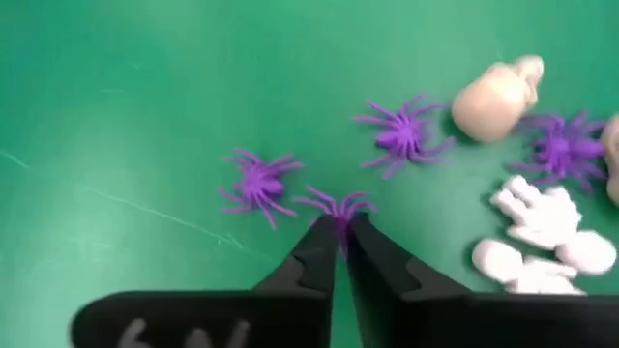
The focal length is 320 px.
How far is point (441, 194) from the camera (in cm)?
9.5
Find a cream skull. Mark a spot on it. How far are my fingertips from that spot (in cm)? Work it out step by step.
Where the fingertips would meet: at (340, 228), depth ≈ 10.9 cm
Cream skull: at (495, 97), depth ≈ 8.6 cm
Forward = object depth - fingertip depth = 8.6 - 10.9 = -2.3 cm
Right of the fingertips ≈ 4.1 cm
Down from the fingertips ≈ -4.0 cm
Straight-line distance = sqrt(forward^2 + right^2 + down^2) = sqrt((-2.3)^2 + 4.1^2 + (-4.0)^2) = 6.2 cm
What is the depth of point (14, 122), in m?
0.123
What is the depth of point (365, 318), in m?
0.079
